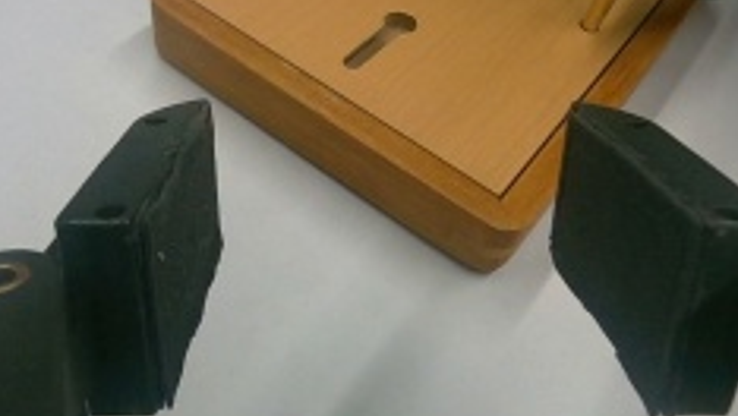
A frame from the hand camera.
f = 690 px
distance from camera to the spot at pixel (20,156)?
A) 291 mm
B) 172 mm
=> B) 172 mm
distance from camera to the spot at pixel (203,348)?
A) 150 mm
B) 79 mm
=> A) 150 mm
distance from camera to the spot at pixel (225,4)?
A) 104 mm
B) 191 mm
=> B) 191 mm
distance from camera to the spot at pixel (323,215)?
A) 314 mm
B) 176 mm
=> B) 176 mm
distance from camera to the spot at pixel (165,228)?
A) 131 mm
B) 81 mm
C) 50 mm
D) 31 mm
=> B) 81 mm
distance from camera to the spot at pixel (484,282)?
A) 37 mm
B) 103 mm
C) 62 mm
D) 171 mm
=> D) 171 mm
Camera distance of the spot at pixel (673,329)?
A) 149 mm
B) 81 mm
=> B) 81 mm
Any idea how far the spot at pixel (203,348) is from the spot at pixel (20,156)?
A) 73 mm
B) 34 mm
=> A) 73 mm
